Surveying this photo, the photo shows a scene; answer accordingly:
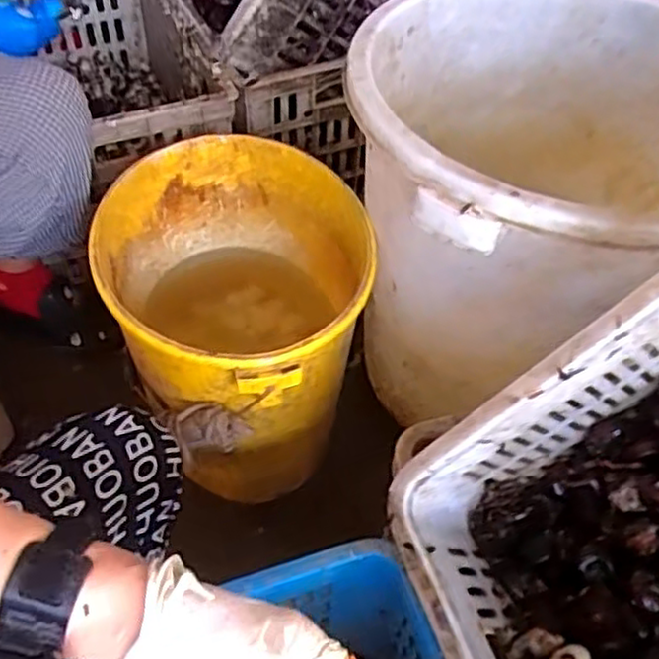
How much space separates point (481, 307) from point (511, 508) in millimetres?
208

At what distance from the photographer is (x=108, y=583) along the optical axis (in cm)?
36.2

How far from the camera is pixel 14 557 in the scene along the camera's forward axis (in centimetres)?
35.4

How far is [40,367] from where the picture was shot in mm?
1069

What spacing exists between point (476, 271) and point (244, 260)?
409mm

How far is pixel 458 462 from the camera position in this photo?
21.44 inches

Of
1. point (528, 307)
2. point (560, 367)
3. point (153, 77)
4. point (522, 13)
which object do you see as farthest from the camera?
point (153, 77)

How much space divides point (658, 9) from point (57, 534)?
816 mm

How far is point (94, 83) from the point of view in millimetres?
1331

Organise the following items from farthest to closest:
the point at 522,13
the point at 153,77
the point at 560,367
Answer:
1. the point at 153,77
2. the point at 522,13
3. the point at 560,367

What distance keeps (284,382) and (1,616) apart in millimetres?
358

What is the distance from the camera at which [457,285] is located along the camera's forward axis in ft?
2.363

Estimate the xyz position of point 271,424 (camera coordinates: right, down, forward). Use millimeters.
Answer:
(-63, 103, 764)

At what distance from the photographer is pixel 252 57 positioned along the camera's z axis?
1.045m

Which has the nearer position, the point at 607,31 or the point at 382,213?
the point at 382,213

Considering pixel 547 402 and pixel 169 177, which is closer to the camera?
pixel 547 402

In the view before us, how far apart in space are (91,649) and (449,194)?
425 mm

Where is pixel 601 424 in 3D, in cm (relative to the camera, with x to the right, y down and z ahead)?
(22.1, 7.7, 57.2)

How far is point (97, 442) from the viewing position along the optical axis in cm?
53.1

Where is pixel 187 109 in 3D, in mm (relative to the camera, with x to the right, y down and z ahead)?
(-192, -297, 954)

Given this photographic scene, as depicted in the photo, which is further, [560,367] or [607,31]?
[607,31]

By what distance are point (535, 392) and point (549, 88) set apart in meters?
0.577

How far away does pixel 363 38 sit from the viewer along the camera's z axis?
71.4cm
